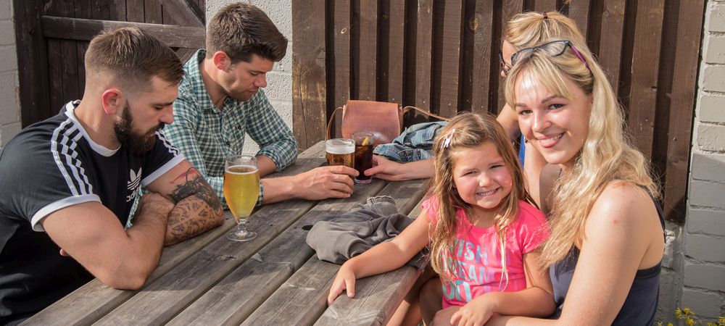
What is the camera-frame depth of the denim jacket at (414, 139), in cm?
361.3
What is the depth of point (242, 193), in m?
2.385
